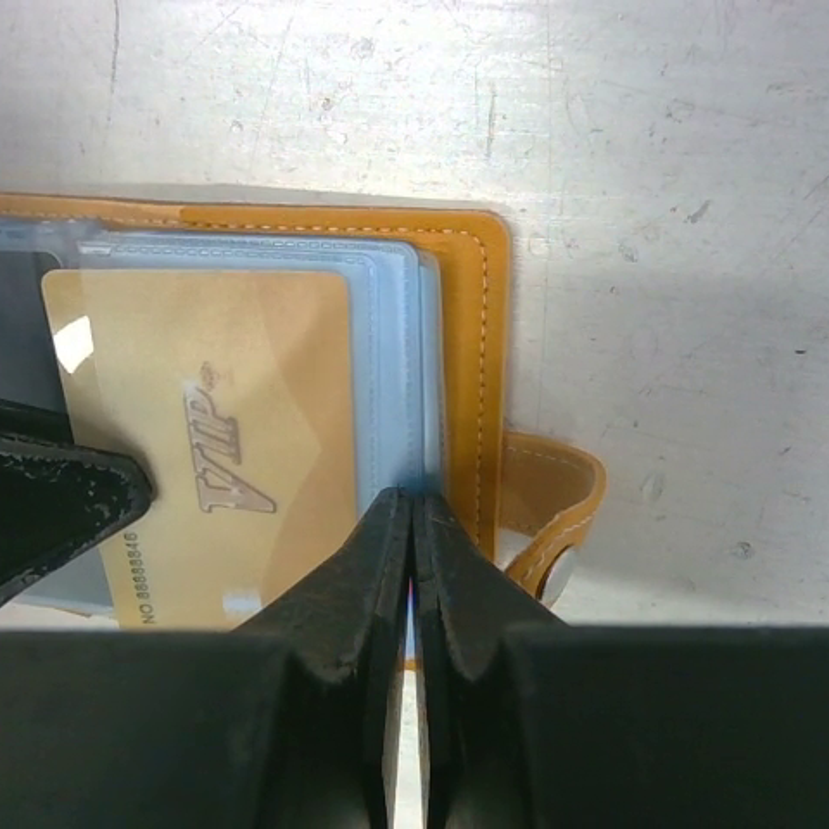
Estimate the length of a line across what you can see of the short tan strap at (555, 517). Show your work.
Physical span ≈ 1.7 cm
Edge pixels: (501, 512), (590, 521)
Span in pixels = √((590 − 501)² + (521 − 512)²) = 89 px
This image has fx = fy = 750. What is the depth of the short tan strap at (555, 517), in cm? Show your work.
Depth = focal length × physical span ÷ span in pixels = 750 × 1.7 ÷ 89 = 14.3 cm
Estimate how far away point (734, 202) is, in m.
0.117
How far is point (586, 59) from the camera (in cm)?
11.3
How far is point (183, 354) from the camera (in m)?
0.140
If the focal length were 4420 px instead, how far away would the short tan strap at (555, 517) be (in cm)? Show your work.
Depth = focal length × physical span ÷ span in pixels = 4420 × 1.7 ÷ 89 = 84.4 cm
